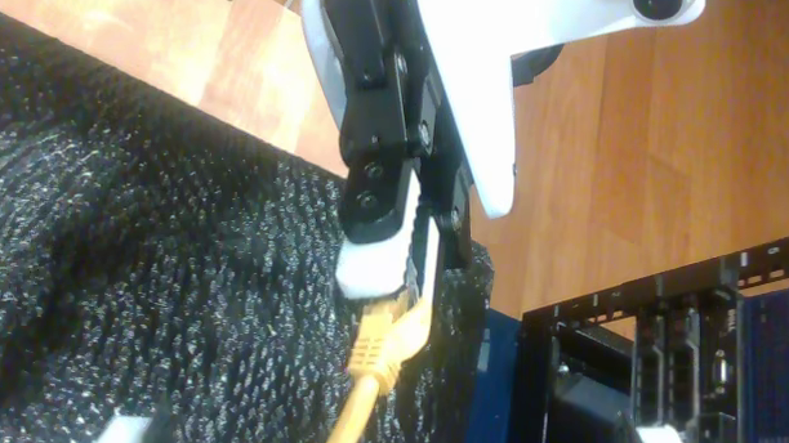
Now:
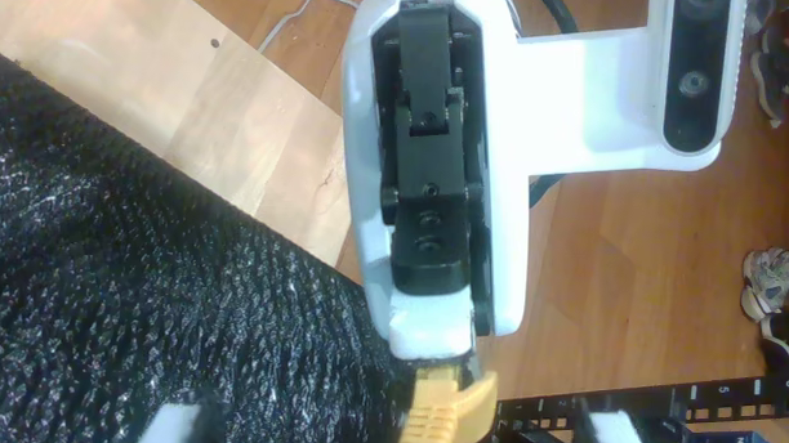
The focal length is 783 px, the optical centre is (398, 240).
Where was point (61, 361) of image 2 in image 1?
[130, 301]
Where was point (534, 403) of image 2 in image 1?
[589, 300]
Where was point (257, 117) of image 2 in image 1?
[280, 63]
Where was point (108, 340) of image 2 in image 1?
[170, 278]
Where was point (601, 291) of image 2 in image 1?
[656, 210]
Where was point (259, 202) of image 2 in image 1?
[296, 142]
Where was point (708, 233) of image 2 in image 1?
[761, 138]
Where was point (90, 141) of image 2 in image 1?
[124, 95]
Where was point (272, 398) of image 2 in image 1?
[332, 319]
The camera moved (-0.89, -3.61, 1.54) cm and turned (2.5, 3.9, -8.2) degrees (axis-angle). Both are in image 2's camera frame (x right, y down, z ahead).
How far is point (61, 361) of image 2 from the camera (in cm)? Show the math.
Match in image 1: (130, 301)
Lens distortion: small
With the camera's turn undone = (130, 301) rotated by (-2.5, -3.9, 8.2) degrees = (59, 294)
Parallax in y = 294 - 361 = -67 px
Pixels from centre = 294 - 240 = 54 px
Depth = (focal length * move down - pixels from centre * move ahead) / parallax = (783 * (-3.61) - 54 * 1.54) / (-67) = (-2826.63 - 83.16) / (-67) = -2909.79 / (-67) = 43.4 cm
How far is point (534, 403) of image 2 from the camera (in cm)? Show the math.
Match in image 1: (589, 300)
Lens distortion: small
With the camera's turn undone = (589, 300) rotated by (-2.5, -3.9, 8.2) degrees = (522, 356)
Parallax in y = 356 - 403 = -47 px
Pixels from centre = 356 - 240 = 116 px
Depth = (focal length * move down - pixels from centre * move ahead) / parallax = (783 * (-3.61) - 116 * 1.54) / (-47) = (-2826.63 - 178.64) / (-47) = -3005.27 / (-47) = 63.9 cm
